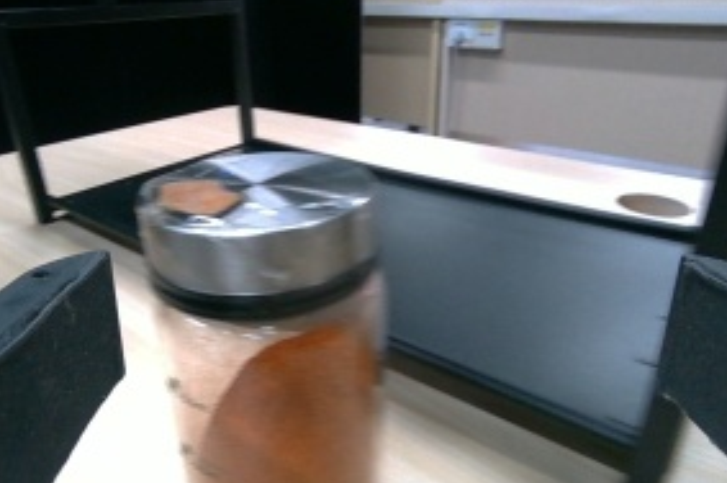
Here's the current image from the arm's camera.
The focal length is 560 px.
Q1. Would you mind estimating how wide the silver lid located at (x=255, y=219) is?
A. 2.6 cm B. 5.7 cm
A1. A. 2.6 cm

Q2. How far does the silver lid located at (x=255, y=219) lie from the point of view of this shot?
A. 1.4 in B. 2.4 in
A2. B. 2.4 in

